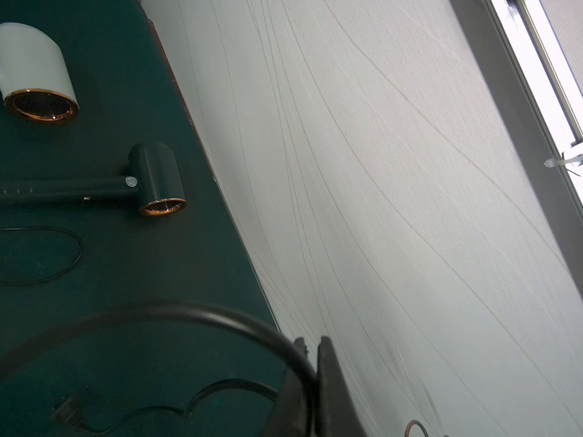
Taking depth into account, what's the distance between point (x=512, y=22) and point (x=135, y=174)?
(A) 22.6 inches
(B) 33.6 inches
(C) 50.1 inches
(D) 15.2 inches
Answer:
A
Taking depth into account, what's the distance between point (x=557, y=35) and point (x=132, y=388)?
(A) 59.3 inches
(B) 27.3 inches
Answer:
B
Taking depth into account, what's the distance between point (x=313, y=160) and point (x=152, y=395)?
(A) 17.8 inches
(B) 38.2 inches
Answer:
A
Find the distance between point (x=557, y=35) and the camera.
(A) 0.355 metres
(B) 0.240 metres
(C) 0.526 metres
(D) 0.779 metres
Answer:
B
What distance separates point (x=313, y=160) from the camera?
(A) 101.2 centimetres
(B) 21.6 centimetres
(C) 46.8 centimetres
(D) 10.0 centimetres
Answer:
C
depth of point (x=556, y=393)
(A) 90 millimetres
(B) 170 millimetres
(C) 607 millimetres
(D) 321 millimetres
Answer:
D
